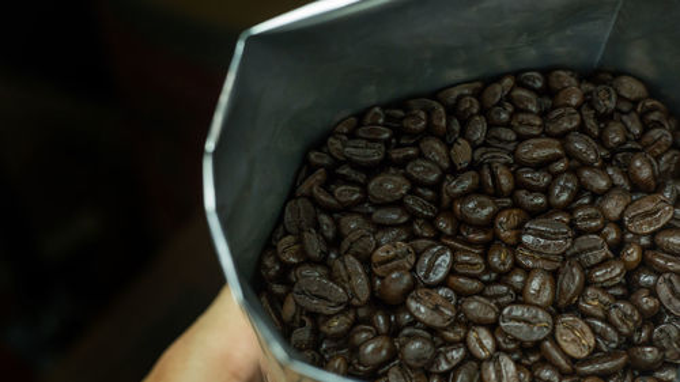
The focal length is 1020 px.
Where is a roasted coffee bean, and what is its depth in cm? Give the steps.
Location: (320, 295)
Edge pixels: (293, 288), (347, 302)
Size in the image = √((347 - 293)² + (302 - 288)²) = 56 px
Actual size ≈ 1.1 cm
Distance = focal length · actual size / size in the image = 1020 · 1.1 / 56 = 20.0 cm
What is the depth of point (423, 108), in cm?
22.8
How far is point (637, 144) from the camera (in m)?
0.224
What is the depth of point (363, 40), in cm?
21.2
